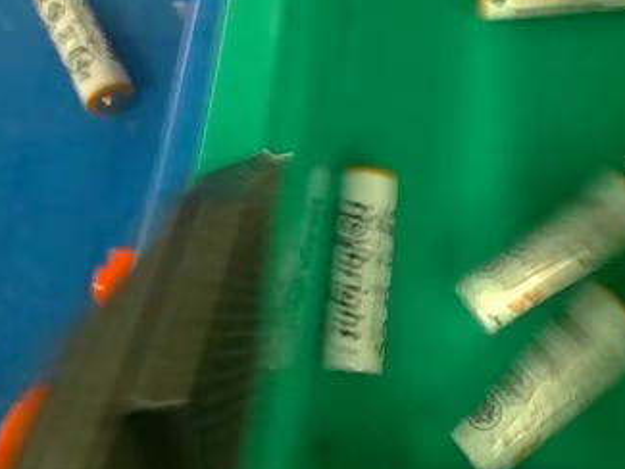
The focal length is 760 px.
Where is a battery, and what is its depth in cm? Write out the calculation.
Pixel: (99, 75)
Endpoints: (55, 47), (98, 25)
Size in the image = sqrt((98 - 55)**2 + (47 - 25)**2) = 48 px
Real size ~ 1.4 cm
Distance from the camera = focal length * real size / size in the image = 760 * 1.4 / 48 = 22.2 cm
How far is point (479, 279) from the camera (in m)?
0.185
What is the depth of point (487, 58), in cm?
21.3
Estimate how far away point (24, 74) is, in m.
0.229
